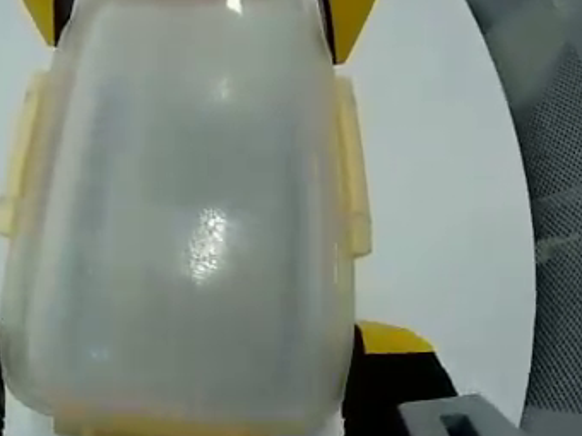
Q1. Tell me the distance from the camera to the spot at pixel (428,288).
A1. approximately 19.1 centimetres

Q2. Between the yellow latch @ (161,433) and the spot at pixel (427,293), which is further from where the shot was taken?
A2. the spot at pixel (427,293)

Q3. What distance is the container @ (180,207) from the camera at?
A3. approximately 11.5 centimetres

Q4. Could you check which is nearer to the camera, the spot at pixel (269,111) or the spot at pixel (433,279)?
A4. the spot at pixel (269,111)

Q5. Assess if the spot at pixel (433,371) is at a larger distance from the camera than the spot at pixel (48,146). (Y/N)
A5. N

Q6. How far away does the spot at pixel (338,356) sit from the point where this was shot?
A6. approximately 11.1 centimetres

